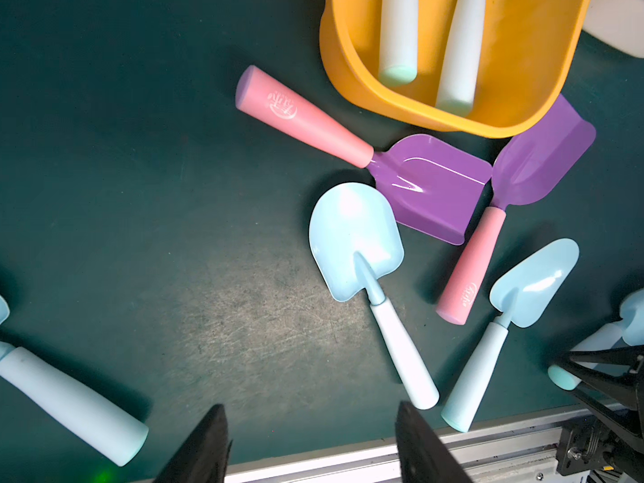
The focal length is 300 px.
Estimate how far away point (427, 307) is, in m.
0.285
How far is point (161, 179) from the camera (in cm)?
20.5
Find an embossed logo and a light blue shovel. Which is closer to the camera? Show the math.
Embossed logo: pixel (283, 106), depth ≈ 18.8 cm
Light blue shovel: pixel (354, 239), depth ≈ 23.8 cm
Compare the depths: 18.8 < 23.8
Closer to the camera: embossed logo
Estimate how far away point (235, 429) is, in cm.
25.9
